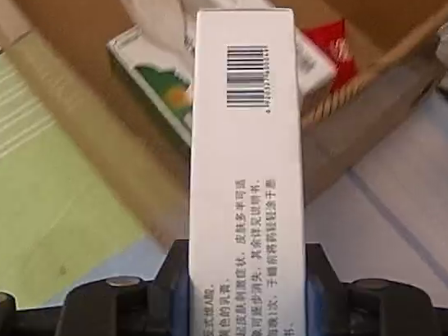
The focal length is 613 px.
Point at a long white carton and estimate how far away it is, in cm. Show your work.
Pixel: (247, 161)
Edges: (189, 216), (303, 214)
Apparent size = √((303 − 189)² + (216 − 214)²) = 114 px
Actual size ≈ 2.6 cm
Depth = focal length × actual size / apparent size = 613 × 2.6 / 114 = 14.0 cm
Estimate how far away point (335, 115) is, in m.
0.26
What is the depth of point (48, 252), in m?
0.34
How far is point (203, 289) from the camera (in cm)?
13.0
